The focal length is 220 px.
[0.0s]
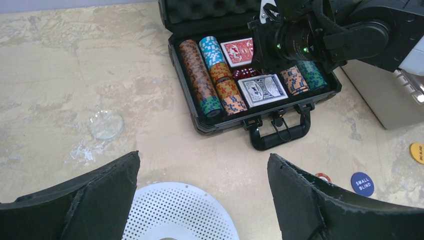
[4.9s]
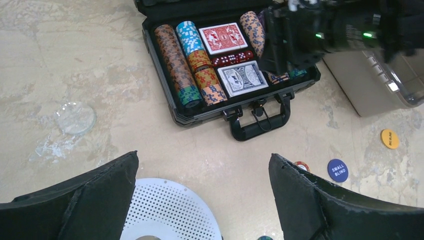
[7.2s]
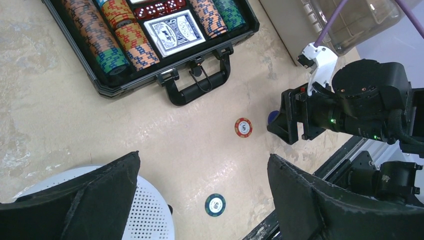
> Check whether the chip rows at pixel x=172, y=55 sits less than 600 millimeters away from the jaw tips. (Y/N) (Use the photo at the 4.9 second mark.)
Y
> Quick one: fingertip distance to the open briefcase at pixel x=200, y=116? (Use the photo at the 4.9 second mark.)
The distance separating the open briefcase at pixel x=200, y=116 from the fingertips is 212 millimeters.
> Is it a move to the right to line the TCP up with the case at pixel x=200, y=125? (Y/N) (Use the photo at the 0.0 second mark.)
N
